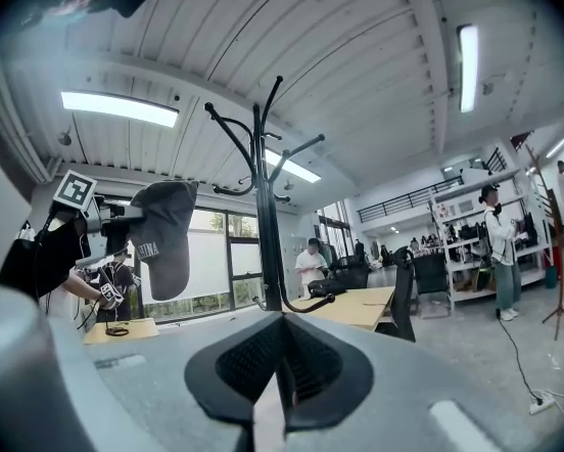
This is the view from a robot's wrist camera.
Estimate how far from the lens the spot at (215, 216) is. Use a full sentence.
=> The spot at (215, 216) sits 3194 millimetres from the camera.
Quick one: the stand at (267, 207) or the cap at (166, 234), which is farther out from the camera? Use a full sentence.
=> Depth comparison of the cap at (166, 234) and the stand at (267, 207): the farther is the stand.
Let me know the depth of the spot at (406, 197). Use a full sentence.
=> The camera sees the spot at (406, 197) at a depth of 4004 millimetres.
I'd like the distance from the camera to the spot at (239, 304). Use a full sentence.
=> The camera sees the spot at (239, 304) at a depth of 3048 millimetres.
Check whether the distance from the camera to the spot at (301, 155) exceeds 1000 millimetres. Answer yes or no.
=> Yes
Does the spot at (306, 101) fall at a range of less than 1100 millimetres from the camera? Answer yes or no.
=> No
